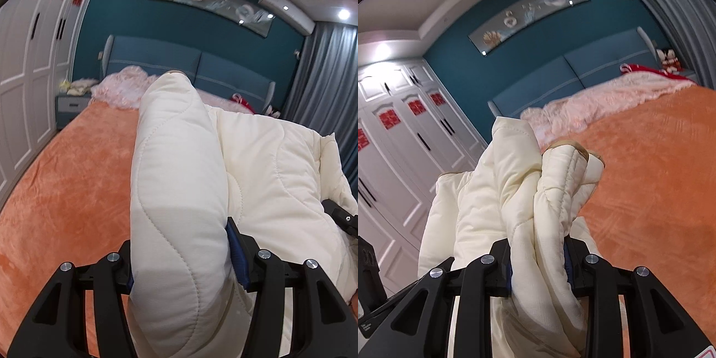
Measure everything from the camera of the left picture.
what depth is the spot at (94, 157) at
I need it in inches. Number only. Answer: 24.4
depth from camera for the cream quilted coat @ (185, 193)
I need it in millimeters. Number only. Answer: 92
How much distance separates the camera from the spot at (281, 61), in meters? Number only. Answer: 1.428
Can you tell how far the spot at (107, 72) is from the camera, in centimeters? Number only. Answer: 127.8
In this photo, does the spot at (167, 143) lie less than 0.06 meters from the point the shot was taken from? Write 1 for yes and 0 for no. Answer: 0
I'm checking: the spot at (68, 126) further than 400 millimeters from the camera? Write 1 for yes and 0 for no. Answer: 1
